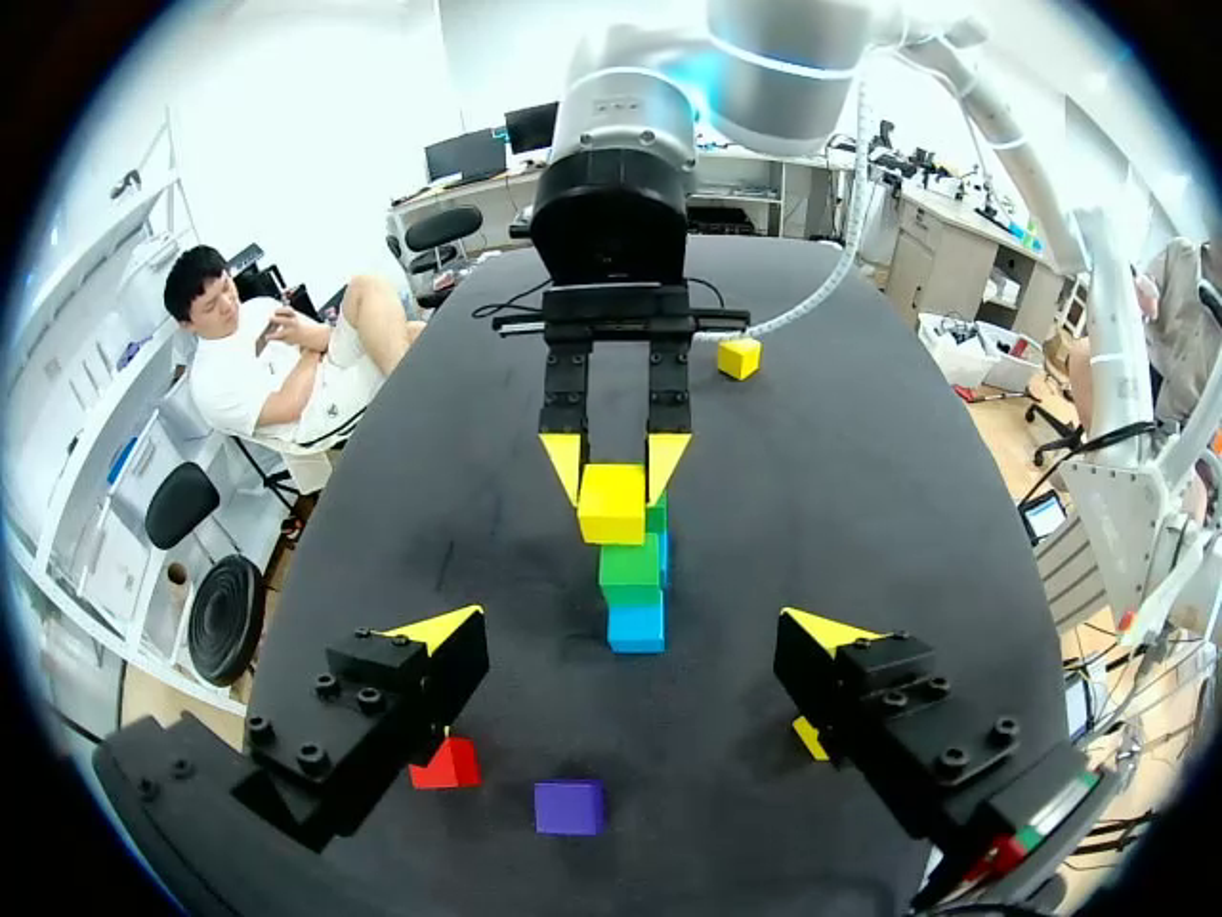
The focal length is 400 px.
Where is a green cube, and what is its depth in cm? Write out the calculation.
Pixel: (631, 568)
Edges: (599, 572), (658, 569)
Size in pixels = √((658 − 599)² + (572 − 569)²) = 59 px
True size ≈ 3.0 cm
Distance from the camera = focal length × true size ÷ size in pixels = 400 × 3.0 ÷ 59 = 20.3 cm
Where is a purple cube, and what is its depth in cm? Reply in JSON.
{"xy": [566, 807], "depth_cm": 14.4}
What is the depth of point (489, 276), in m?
0.609
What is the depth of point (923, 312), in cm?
146.4
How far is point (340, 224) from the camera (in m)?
1.559
